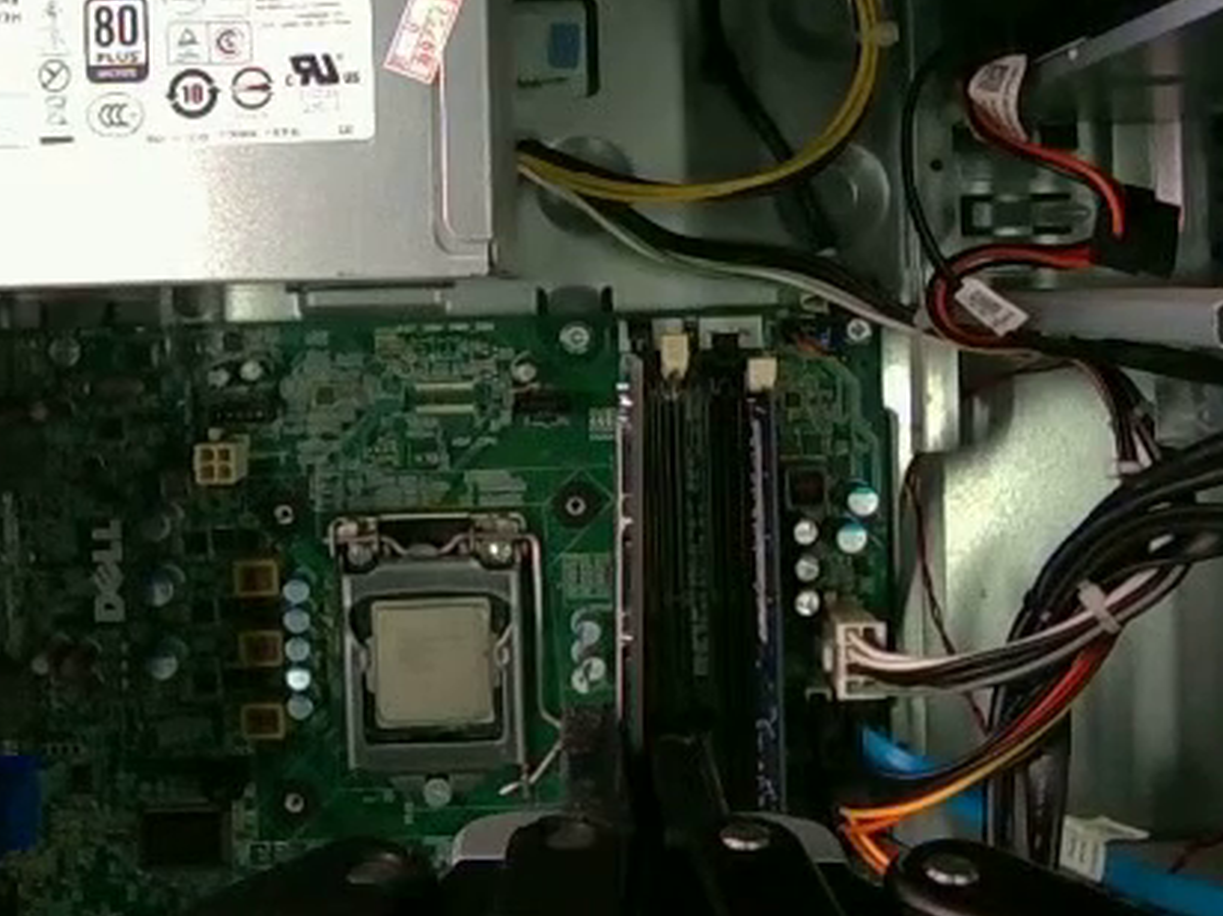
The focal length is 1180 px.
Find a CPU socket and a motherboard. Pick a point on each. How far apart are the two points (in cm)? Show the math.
CPU socket: at (435, 608), depth ≈ 29.8 cm
Motherboard: at (305, 575), depth ≈ 30.2 cm
Offset in the image plane ≈ 3.5 cm
Depth offset = 30.2 - 29.8 = 0.4 cm
Straight-line distance = √(offset in the image plane² + depth offset²) = √(3.5² + 0.4²) = 3.5 cm
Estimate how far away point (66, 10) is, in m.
0.161
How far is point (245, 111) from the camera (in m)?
0.162
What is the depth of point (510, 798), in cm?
30.1
